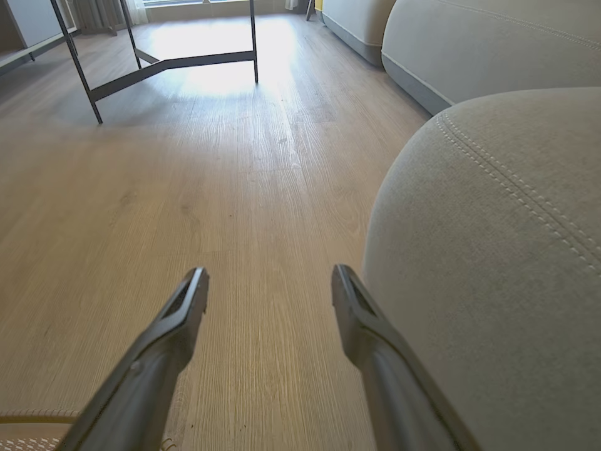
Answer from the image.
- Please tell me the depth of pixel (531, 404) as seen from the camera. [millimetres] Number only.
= 168
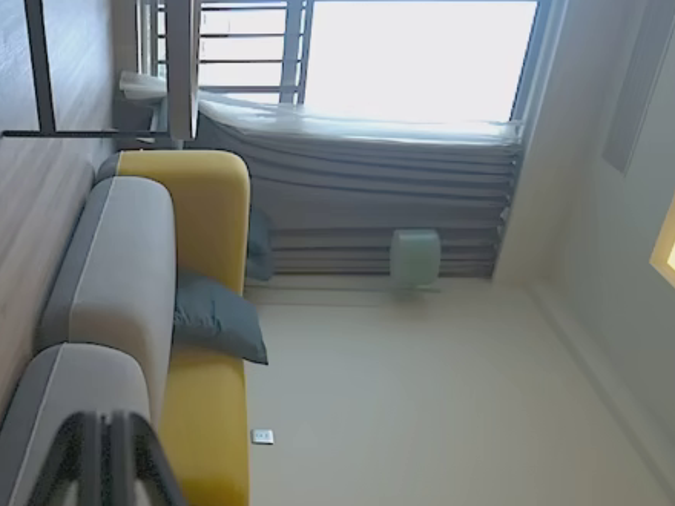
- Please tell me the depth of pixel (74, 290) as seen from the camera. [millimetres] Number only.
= 1990
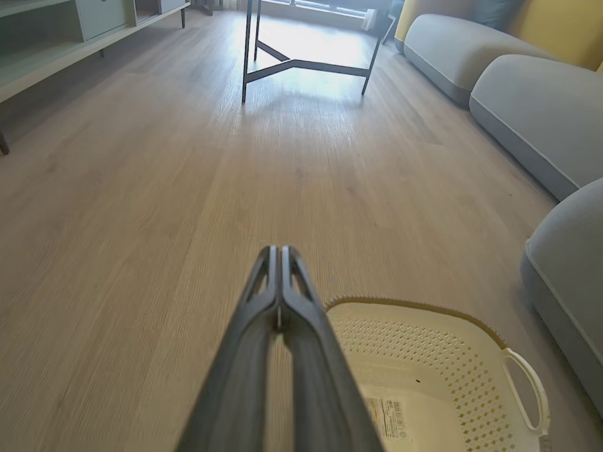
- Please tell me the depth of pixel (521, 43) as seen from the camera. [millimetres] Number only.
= 1631
